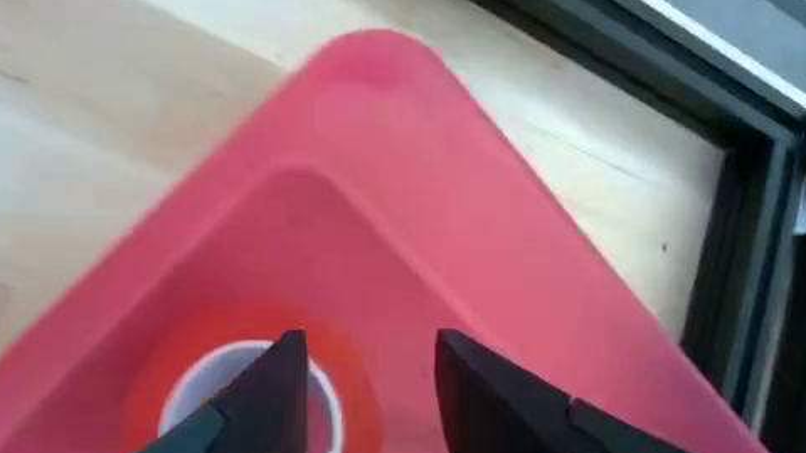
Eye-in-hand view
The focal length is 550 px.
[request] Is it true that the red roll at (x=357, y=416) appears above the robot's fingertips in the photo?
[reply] no
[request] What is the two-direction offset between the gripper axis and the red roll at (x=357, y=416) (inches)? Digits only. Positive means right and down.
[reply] [-0.2, +0.9]
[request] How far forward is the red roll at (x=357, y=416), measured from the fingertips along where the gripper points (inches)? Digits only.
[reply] 0.5
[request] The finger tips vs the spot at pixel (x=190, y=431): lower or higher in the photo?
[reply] higher
